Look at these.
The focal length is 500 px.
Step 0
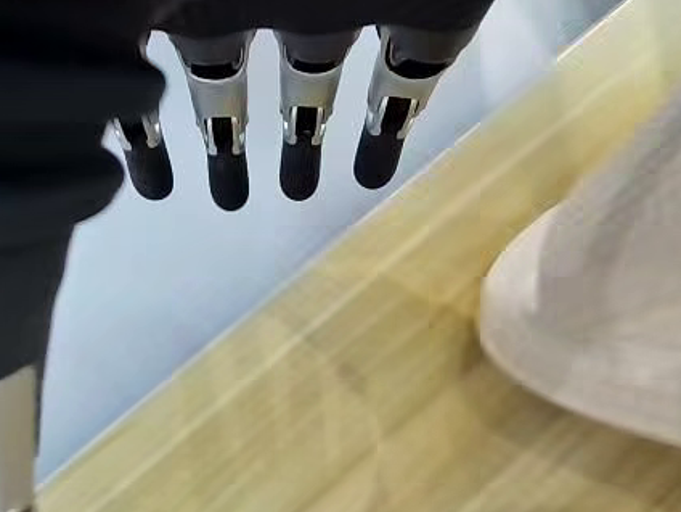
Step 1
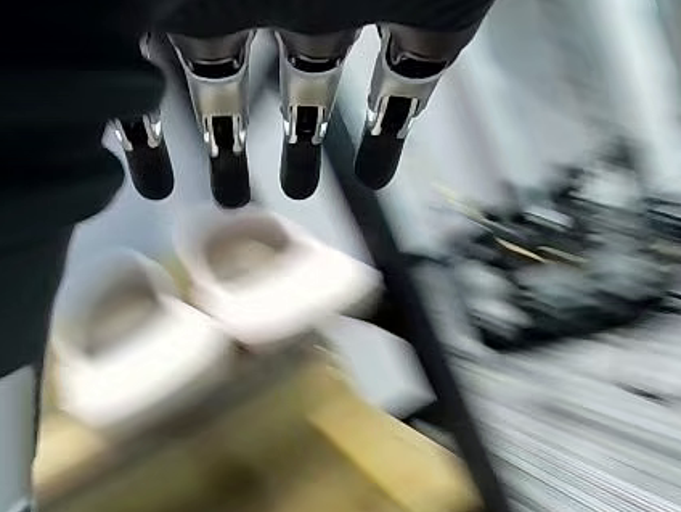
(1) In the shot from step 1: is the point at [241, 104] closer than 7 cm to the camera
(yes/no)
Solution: no
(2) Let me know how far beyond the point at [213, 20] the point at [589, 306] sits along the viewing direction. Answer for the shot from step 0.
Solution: approx. 10.2 cm
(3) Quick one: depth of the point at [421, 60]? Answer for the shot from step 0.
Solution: approx. 12.6 cm
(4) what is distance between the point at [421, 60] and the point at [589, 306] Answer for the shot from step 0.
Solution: approx. 10.1 cm
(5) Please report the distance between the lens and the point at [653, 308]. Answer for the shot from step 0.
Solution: approx. 15.8 cm
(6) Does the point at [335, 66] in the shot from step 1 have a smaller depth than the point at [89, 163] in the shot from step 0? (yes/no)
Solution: no
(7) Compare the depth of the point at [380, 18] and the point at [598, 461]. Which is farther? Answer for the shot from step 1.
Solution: the point at [598, 461]
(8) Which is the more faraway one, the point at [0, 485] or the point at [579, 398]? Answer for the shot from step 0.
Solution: the point at [579, 398]
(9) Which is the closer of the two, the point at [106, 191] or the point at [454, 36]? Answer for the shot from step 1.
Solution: the point at [106, 191]
